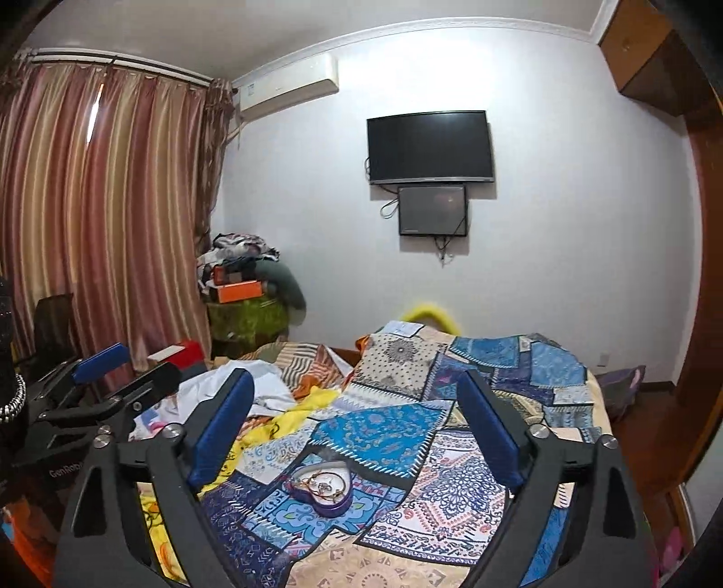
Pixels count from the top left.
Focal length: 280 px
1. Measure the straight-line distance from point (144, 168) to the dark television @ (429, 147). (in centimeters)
~188.8 centimeters
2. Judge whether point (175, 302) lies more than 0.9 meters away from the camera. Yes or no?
yes
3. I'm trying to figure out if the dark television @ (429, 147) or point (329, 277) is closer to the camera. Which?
Looks like the dark television @ (429, 147).
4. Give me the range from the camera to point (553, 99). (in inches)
I'd say 40.3 inches.
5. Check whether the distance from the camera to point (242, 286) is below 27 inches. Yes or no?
no
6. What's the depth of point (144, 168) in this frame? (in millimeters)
I'd estimate 1381 millimeters.
